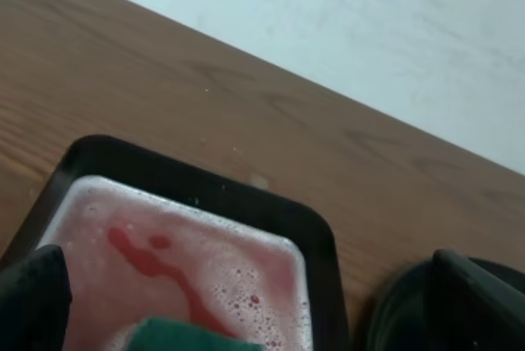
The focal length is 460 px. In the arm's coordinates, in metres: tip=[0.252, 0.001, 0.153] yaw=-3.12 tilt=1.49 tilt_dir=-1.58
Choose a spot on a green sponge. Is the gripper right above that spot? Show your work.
Green sponge: at (196, 340)
Going straight down, the gripper lands: below the image
Gap right in the image: about 0.033 m
Gap up in the image: about 0.071 m
Image right, in the arm's axes = (cos(yaw), sin(yaw)) = (cos(-3.12), sin(-3.12)) = (-1.000, -0.022)
Image up, in the arm's axes = (-sin(yaw), cos(yaw)) = (0.022, -1.000)
Move = gap right * image right + gap up * image up = 0.033 * (-1.000, -0.022) + 0.071 * (0.022, -1.000) = (-0.031, -0.072) m
New position = tip + move = (0.252, 0.001) + (-0.031, -0.072) = (0.221, -0.071) m
Distance to move = sqrt((-0.031)^2 + (-0.072)^2) = 0.078 m
Lined up (within 0.02 m)? 0.078 >= 0.02, so no
